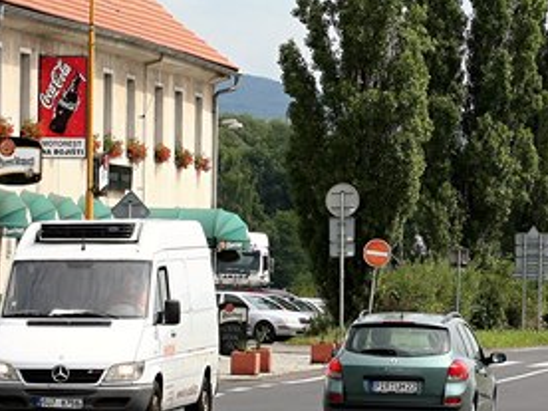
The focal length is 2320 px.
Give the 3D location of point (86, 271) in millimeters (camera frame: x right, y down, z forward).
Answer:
(-2049, 716, 25445)

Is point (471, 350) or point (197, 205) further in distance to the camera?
point (197, 205)

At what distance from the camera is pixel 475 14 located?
73720mm

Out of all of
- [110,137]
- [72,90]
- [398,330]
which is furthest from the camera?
[110,137]

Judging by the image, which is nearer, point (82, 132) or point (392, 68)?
point (82, 132)

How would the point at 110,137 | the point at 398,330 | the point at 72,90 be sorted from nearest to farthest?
the point at 398,330 → the point at 72,90 → the point at 110,137

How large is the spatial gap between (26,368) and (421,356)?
4.12m

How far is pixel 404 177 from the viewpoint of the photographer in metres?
61.0

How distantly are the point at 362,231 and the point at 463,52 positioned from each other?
13294 mm

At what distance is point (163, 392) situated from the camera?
82.6ft

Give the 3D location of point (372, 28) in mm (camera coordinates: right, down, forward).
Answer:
(2614, -4702, 61668)

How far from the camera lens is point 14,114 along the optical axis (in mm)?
49722

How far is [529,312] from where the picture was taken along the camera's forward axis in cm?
7800

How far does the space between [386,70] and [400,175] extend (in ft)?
9.94

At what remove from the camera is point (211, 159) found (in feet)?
216

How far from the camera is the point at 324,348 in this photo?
165 feet

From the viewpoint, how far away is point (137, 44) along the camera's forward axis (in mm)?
56181

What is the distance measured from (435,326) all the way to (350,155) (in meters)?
36.9

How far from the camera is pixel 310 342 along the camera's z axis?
61.5 m

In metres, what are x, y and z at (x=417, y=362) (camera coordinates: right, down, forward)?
(1.50, 1.63, 24.12)

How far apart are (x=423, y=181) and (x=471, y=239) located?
3.08 metres

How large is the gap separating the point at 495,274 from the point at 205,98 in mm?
12656

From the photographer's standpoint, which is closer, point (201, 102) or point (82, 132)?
point (82, 132)
